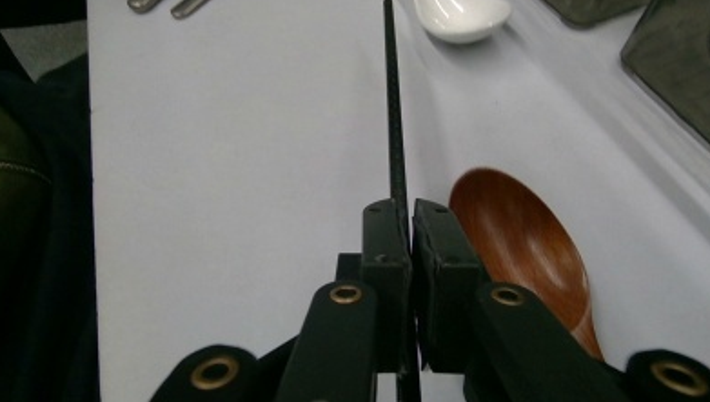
(1) How much distance separates the camera from the brown wooden spoon located at (525, 244)? Measure in m. Tell me briefly.
Solution: Maybe 0.143 metres.
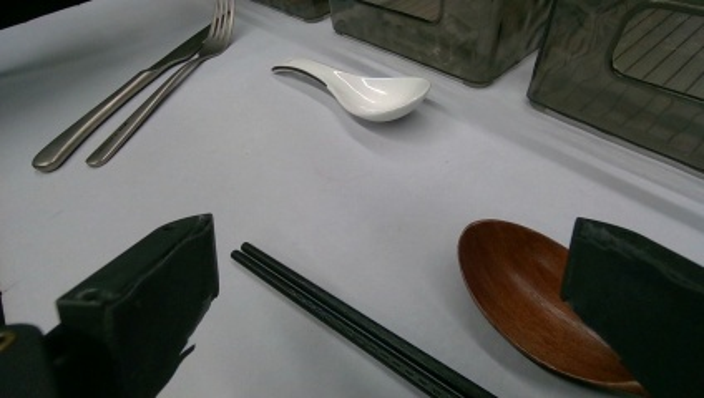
(2) How much distance separates the camera from the surface at (671, 75)? Measure in m. Tell me briefly.
Solution: Maybe 0.197 metres.
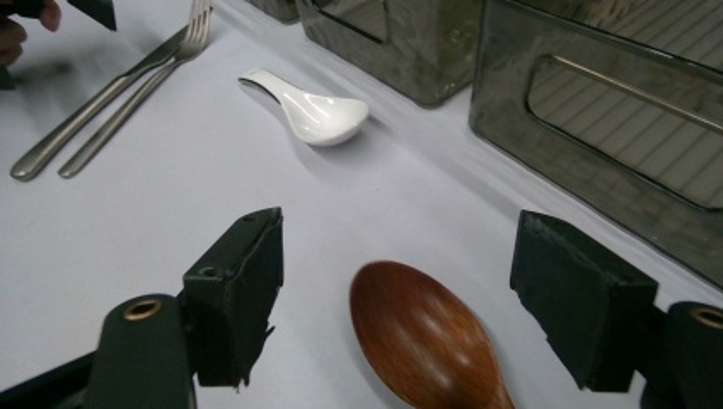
(3) How much distance separates the camera from the surface at (375, 350)? Measure in m. Tell me briefly.
Solution: Maybe 0.139 metres.
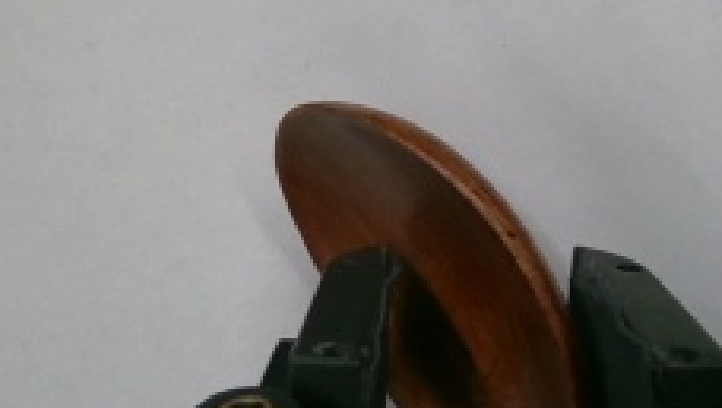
(4) How much distance separates the camera from the surface at (603, 14)? Measure in m. Tell me briefly.
Solution: Maybe 0.136 metres.
